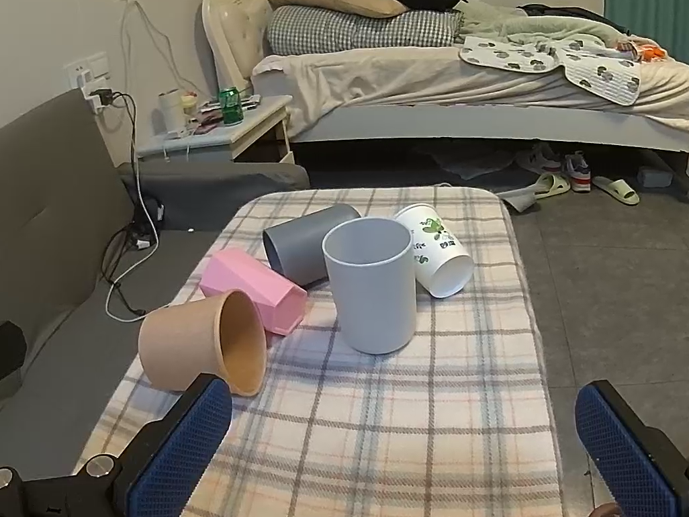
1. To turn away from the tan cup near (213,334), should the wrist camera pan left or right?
right
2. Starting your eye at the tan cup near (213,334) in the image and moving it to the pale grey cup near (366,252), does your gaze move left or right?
right
